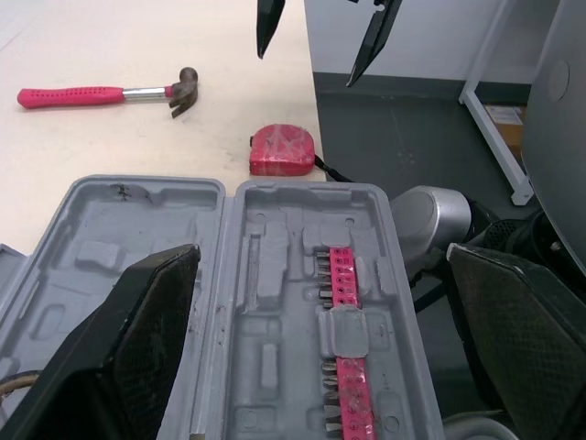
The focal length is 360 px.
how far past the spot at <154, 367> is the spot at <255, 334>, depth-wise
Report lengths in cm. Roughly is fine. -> ~15 cm
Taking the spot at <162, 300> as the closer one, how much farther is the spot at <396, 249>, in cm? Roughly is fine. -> ~19 cm
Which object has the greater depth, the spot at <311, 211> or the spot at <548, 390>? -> the spot at <311, 211>
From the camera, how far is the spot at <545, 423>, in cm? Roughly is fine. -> ~6 cm
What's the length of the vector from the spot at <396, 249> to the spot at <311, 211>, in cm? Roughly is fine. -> ~8 cm
